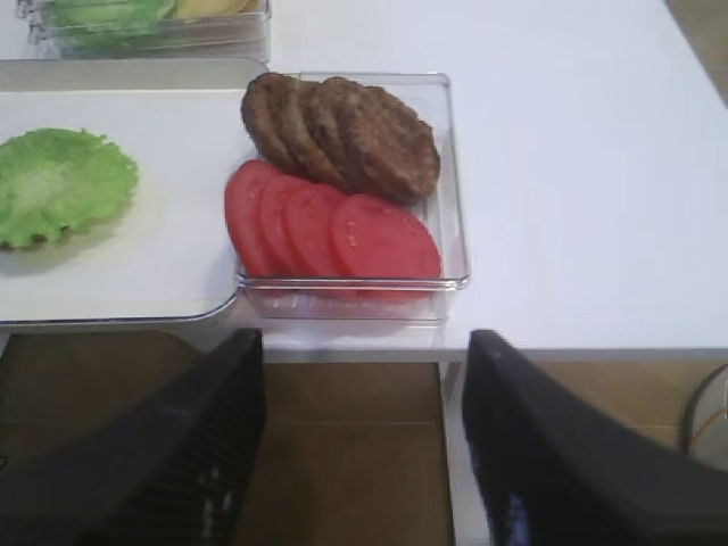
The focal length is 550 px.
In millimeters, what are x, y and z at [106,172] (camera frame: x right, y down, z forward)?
(-186, -59, 398)

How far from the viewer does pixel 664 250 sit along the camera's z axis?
386 mm

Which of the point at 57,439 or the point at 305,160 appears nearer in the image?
the point at 305,160

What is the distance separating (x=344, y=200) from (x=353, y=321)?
0.263 ft

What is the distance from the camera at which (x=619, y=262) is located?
380mm

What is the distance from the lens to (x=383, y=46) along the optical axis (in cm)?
52.8

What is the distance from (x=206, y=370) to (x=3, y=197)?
36.3cm

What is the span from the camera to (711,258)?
1.254ft

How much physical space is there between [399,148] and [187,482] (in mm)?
334

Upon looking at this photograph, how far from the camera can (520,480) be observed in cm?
8.5

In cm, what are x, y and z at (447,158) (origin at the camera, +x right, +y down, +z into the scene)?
(6.0, -7.2, 41.3)

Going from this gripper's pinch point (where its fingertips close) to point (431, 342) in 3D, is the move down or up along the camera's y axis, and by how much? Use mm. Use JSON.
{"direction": "down", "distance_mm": 28}

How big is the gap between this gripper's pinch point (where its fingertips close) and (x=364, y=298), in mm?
204

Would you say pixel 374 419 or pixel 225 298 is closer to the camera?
pixel 225 298

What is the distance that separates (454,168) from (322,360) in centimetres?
14.9

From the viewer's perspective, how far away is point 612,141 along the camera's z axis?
451 millimetres

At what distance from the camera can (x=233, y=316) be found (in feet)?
1.118

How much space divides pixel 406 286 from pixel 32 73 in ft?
1.255

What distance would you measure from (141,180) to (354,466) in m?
0.864

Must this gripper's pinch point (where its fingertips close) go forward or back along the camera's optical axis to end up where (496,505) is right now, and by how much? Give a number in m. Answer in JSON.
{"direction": "back", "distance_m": 0.023}

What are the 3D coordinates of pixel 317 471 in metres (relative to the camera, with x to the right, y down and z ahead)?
(-0.099, 0.431, 1.114)

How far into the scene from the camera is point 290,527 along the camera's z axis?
105.4 cm

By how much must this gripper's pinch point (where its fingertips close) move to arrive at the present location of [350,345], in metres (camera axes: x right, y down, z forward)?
(-0.010, 0.030, 0.217)

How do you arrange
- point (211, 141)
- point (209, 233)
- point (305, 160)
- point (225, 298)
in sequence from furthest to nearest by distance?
point (211, 141) > point (209, 233) > point (305, 160) > point (225, 298)

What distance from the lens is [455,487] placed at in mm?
1075

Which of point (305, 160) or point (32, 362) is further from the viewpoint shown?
point (32, 362)

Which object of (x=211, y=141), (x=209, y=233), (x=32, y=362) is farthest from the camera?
(x=32, y=362)
